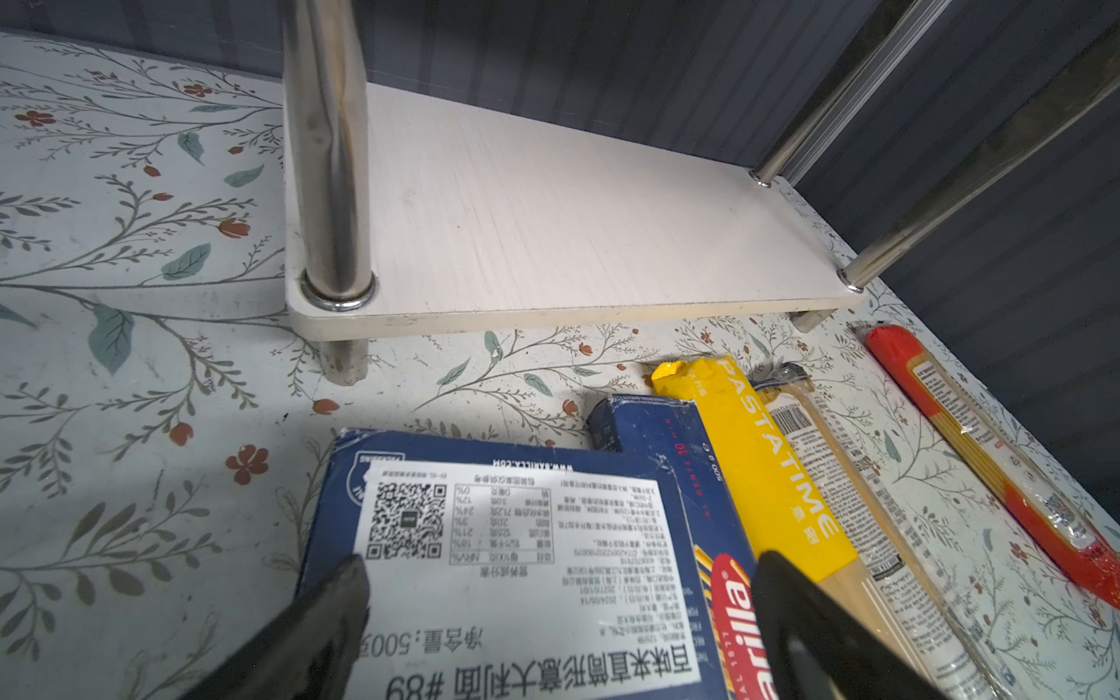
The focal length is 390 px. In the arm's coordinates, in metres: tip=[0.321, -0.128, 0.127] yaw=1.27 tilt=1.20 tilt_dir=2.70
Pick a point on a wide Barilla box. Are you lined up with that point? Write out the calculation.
Wide Barilla box: at (538, 589)
Spot straight below the gripper: (514, 609)
Error right in the picture ≈ 0.008 m
Error up in the picture ≈ 0.006 m
Picture right, in the arm's axes = (cos(yaw), sin(yaw)) = (cos(1.27), sin(1.27)) = (0.296, 0.955)
Picture up, in the arm's axes = (-sin(yaw), cos(yaw)) = (-0.955, 0.296)
Move = error right · picture right + error up · picture up = 0.008 · (0.296, 0.955) + 0.006 · (-0.955, 0.296) = (-0.003, 0.009) m
Goal = tip + move = (0.321, -0.128) + (-0.003, 0.009) = (0.318, -0.119) m
Distance to move = √((-0.003)² + 0.009²) = 0.009 m
Lined up (within 0.02 m)? 0.009 < 0.02, so yes
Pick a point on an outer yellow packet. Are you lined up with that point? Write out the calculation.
Outer yellow packet: at (787, 518)
Spot straight below the gripper: (514, 609)
Error right in the picture ≈ 0.187 m
Error up in the picture ≈ 0.063 m
Picture right, in the arm's axes = (cos(yaw), sin(yaw)) = (cos(1.27), sin(1.27)) = (0.296, 0.955)
Picture up, in the arm's axes = (-sin(yaw), cos(yaw)) = (-0.955, 0.296)
Move = error right · picture right + error up · picture up = 0.187 · (0.296, 0.955) + 0.063 · (-0.955, 0.296) = (-0.005, 0.197) m
Goal = tip + move = (0.321, -0.128) + (-0.005, 0.197) = (0.316, 0.069) m
Distance to move = √((-0.005)² + 0.197²) = 0.197 m
Lined up (within 0.02 m)? 0.197 ≥ 0.02, so no
